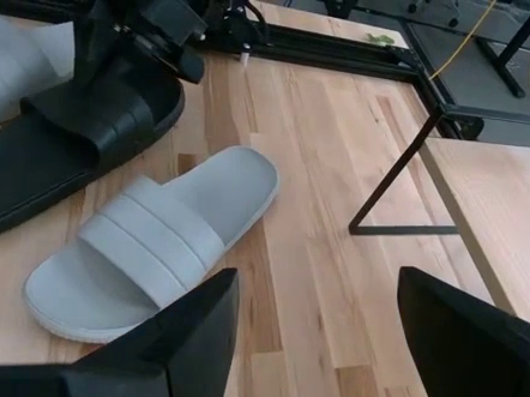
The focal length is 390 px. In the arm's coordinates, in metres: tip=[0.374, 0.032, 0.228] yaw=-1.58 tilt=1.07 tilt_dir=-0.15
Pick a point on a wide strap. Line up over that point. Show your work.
Wide strap: at (155, 239)
Going straight down, the gripper lands: below the image
Offset right in the image ~ -0.071 m
Offset up in the image ~ 0.124 m
Image right, in the arm's axes = (cos(yaw), sin(yaw)) = (cos(-1.58), sin(-1.58)) = (-0.009, -1.000)
Image up, in the arm's axes = (-sin(yaw), cos(yaw)) = (1.000, -0.009)
Move = offset right * image right + offset up * image up = -0.071 * (-0.009, -1.000) + 0.124 * (1.000, -0.009) = (0.125, 0.070) m
Goal = tip + move = (0.374, 0.032) + (0.125, 0.070) = (0.499, 0.102) m
Length of the move = sqrt(0.125**2 + 0.070**2) = 0.143 m
Lined up to begin with (within 0.02 m)? 0.143 >= 0.02, so no
